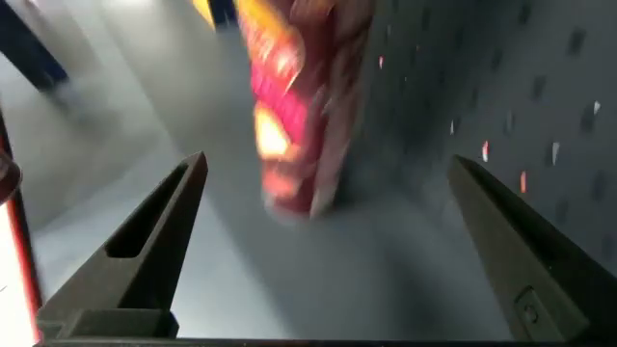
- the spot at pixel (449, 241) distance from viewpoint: 27.0 cm
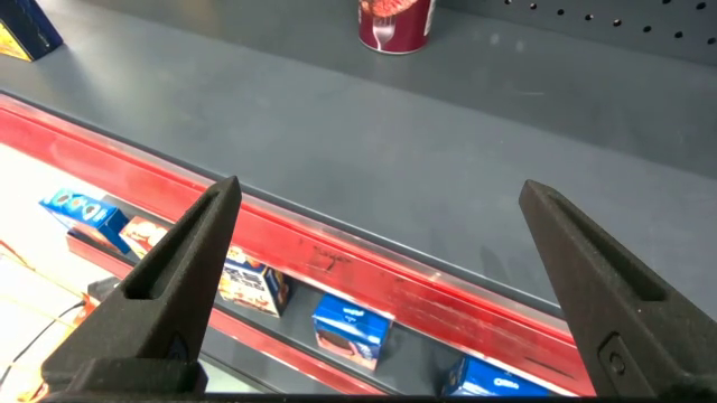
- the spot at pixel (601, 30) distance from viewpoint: 38.0 cm
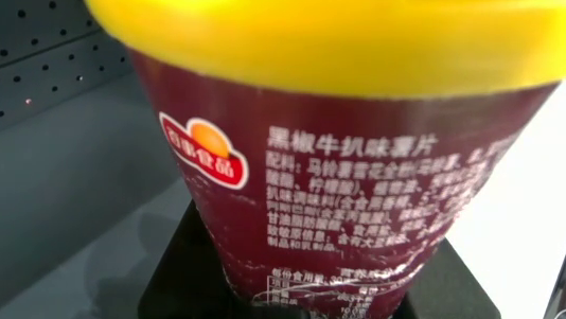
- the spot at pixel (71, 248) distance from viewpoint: 24.5 cm
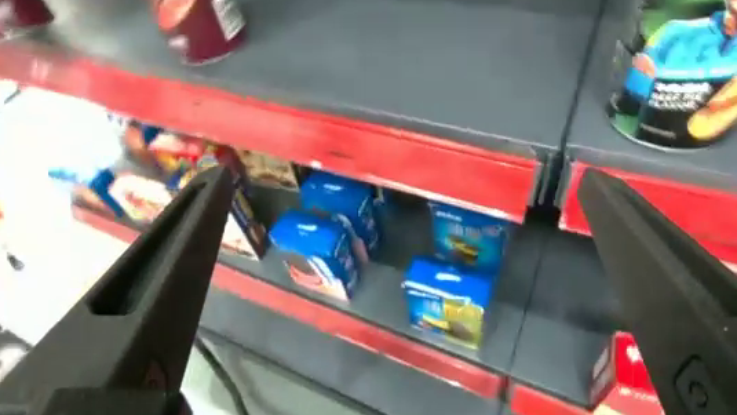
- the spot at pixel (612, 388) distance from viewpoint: 46.3 cm
